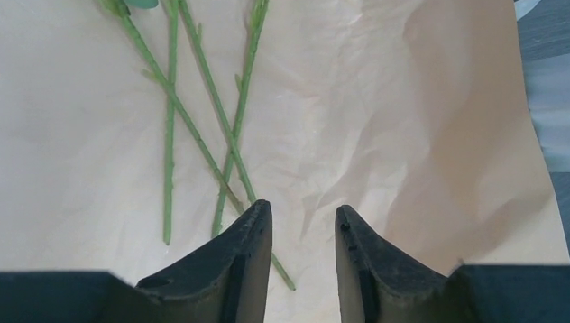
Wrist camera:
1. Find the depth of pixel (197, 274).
76 millimeters.
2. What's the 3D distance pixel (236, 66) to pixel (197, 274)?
270 millimeters.
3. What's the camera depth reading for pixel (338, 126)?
348 millimeters.
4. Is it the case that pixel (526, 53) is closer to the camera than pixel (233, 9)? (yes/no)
No.
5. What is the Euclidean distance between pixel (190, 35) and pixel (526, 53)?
391 millimeters.
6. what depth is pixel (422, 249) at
314 millimeters.
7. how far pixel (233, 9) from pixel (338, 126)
133 millimeters.
